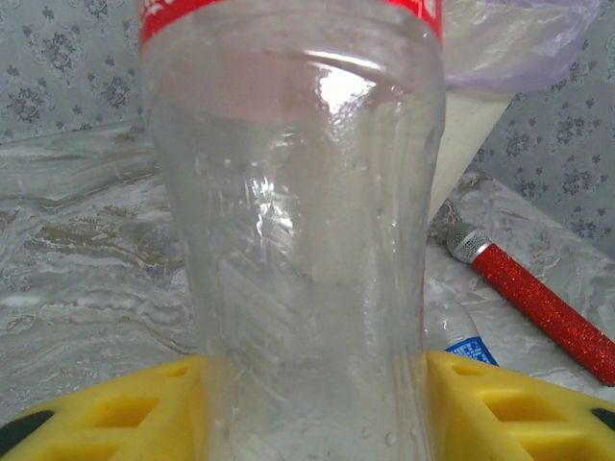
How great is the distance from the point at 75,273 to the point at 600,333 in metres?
0.554

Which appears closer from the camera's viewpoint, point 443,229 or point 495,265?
point 495,265

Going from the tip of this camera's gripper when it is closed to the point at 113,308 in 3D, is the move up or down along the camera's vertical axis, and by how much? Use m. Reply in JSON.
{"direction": "down", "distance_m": 0.040}

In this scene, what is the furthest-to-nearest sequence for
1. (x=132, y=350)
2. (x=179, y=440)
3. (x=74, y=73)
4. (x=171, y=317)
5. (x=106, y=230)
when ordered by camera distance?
(x=74, y=73)
(x=106, y=230)
(x=171, y=317)
(x=132, y=350)
(x=179, y=440)

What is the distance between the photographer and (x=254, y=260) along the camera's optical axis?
73 millimetres

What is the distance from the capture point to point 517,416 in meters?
0.070

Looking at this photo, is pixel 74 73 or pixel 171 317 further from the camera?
pixel 74 73

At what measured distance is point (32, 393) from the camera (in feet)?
0.988

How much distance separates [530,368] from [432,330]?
0.356 feet

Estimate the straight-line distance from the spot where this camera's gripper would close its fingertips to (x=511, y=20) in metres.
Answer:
0.222

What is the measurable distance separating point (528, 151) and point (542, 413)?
28.18 inches

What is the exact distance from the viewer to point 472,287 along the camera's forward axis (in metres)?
0.461

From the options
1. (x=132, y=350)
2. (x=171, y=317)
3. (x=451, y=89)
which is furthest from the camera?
(x=171, y=317)

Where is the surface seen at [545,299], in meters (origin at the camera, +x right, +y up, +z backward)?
(0.262, -0.076, -0.419)

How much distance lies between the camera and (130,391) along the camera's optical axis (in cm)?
7.1

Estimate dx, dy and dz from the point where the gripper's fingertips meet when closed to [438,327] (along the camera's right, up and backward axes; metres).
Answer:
(0.137, -0.070, -0.319)

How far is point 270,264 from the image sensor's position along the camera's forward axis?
0.238ft

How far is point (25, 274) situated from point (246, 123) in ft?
1.336

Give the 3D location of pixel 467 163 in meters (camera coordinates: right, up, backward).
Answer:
(0.139, 0.060, -0.336)

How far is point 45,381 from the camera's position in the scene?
30.8cm

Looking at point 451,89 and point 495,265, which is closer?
point 451,89

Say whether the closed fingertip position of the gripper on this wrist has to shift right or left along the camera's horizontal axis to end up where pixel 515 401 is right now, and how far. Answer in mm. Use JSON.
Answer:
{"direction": "right", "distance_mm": 37}

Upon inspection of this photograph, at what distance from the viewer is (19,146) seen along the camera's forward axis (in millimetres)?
497

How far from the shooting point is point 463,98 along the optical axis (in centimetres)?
25.0

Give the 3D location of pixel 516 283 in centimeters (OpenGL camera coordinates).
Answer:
(23.7, -6.1, -43.4)

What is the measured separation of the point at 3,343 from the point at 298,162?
1.244 ft

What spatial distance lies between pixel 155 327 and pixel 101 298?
6.4 centimetres
